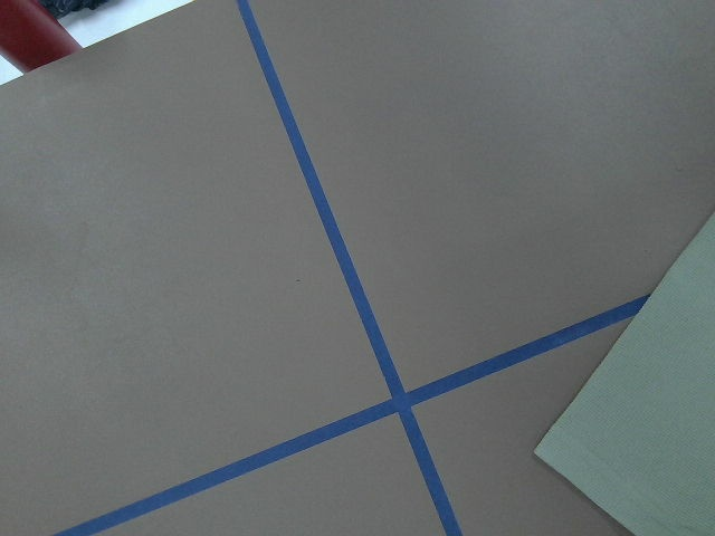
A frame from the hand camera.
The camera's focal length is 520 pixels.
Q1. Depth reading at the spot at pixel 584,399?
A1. 0.356 m

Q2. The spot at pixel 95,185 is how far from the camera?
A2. 0.439 m

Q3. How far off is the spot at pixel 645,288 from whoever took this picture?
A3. 0.370 m

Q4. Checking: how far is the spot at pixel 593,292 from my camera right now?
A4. 0.373 m

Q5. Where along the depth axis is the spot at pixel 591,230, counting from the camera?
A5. 0.383 m

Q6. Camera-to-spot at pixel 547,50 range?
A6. 0.421 m

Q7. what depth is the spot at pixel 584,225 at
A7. 0.385 m

